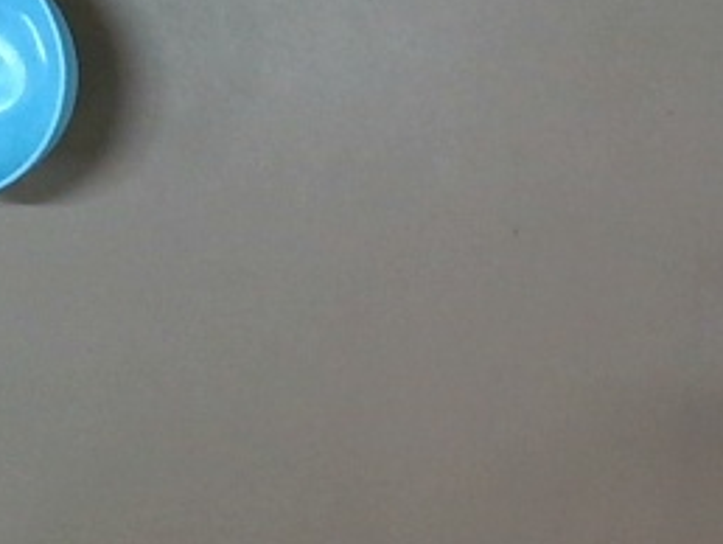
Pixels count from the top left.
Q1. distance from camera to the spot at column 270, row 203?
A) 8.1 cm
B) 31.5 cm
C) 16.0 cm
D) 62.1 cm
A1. D

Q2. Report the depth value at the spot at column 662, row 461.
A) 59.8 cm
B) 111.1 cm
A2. A

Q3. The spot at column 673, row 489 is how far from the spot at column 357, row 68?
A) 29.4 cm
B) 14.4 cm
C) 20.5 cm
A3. A

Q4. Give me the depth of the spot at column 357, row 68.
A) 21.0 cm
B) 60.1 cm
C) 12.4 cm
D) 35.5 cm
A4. B

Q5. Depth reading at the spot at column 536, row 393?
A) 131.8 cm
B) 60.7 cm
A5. B

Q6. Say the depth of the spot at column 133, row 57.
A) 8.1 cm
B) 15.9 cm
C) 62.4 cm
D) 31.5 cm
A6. C

